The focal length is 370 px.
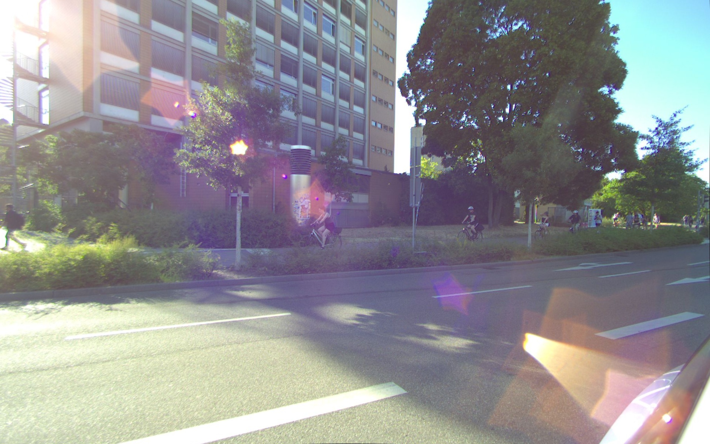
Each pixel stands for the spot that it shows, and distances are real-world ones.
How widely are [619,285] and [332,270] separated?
6.86 meters

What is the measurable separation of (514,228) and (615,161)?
8.56 metres

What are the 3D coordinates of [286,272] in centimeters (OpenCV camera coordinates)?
(-167, 138, 961)

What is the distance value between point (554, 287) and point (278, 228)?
10.4 meters

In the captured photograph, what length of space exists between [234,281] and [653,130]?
24.3 m

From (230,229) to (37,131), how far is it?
28.7 meters

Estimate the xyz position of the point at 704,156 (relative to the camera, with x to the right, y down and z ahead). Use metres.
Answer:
(19.55, -3.26, 20.26)

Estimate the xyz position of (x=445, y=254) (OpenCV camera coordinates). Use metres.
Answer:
(3.08, 1.16, 11.94)

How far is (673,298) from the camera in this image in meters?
7.07

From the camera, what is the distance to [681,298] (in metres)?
7.00

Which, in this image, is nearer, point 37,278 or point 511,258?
point 37,278

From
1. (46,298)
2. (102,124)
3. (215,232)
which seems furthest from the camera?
(102,124)

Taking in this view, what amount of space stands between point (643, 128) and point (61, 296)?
104ft

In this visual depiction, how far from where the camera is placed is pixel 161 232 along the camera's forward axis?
47.8 ft

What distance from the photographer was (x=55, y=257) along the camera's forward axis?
296 inches

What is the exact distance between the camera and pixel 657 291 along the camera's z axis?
7.81 metres

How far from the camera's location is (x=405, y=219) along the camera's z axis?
1355 inches

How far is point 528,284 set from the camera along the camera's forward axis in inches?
338

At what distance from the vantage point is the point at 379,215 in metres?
31.2

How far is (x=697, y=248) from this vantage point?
18.3 meters

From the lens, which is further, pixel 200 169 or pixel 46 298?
pixel 200 169

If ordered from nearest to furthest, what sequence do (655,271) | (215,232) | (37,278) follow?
(37,278), (655,271), (215,232)

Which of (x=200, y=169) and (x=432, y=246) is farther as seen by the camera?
(x=432, y=246)
